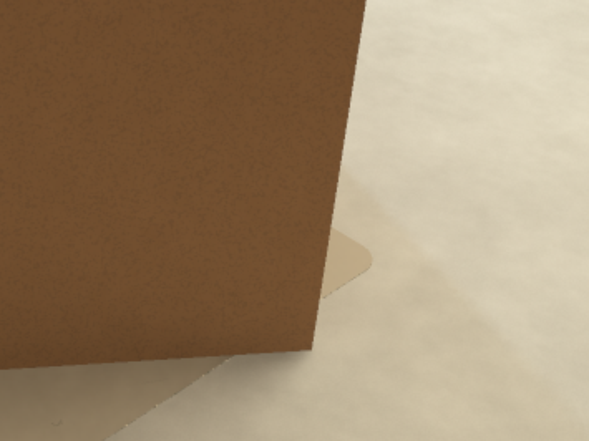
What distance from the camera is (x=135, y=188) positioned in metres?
0.516

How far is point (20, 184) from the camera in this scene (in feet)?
1.644

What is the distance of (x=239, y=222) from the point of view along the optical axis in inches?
21.26

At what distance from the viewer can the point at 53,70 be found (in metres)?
0.473

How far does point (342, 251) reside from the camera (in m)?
0.664

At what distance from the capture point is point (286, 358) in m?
0.591
